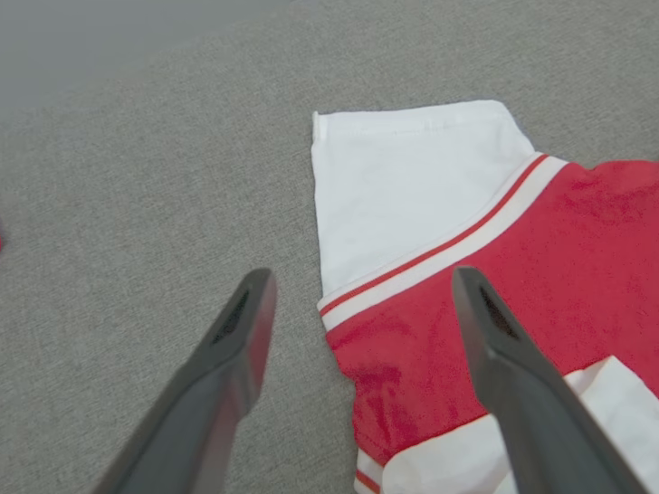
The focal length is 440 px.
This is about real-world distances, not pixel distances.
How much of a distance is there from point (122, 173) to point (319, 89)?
13.0cm

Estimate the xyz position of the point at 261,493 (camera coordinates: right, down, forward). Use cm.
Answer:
(-3.0, 10.8, 19.6)

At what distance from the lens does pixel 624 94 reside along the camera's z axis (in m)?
0.255

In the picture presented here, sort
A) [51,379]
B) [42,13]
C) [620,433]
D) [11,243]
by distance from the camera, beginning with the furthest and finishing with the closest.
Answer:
[42,13]
[11,243]
[51,379]
[620,433]

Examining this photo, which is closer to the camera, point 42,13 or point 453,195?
point 453,195

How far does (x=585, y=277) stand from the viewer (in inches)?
8.19

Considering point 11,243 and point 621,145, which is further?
point 11,243

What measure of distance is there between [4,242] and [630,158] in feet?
1.188

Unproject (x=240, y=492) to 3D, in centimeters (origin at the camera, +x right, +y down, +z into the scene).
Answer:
(-3.9, 10.8, 19.7)

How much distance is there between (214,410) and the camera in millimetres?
72

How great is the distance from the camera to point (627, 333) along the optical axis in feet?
0.642

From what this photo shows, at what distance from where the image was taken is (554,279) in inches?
8.25

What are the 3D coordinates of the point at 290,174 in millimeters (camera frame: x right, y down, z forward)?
(-22, -42, 259)

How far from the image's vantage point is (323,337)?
0.218 metres

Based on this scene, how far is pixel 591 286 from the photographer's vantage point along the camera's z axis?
0.676ft

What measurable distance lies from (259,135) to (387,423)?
0.181m

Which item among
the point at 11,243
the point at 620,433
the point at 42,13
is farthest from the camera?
the point at 42,13

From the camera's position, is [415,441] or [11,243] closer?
[415,441]

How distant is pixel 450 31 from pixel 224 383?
0.967 feet

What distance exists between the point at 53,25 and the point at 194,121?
0.411m

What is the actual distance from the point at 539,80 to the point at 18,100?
65.0cm

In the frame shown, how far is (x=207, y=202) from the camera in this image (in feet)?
0.850

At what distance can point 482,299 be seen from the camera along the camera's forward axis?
8.9cm
